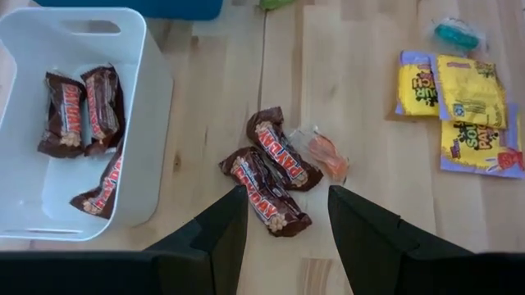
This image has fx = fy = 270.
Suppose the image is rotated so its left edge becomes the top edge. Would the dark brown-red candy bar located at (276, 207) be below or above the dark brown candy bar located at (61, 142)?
below
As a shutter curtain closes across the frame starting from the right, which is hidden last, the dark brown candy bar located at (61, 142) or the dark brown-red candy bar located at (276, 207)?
the dark brown candy bar
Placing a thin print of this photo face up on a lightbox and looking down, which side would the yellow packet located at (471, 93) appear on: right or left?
right
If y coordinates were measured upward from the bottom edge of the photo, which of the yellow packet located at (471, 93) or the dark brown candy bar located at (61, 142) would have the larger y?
the yellow packet
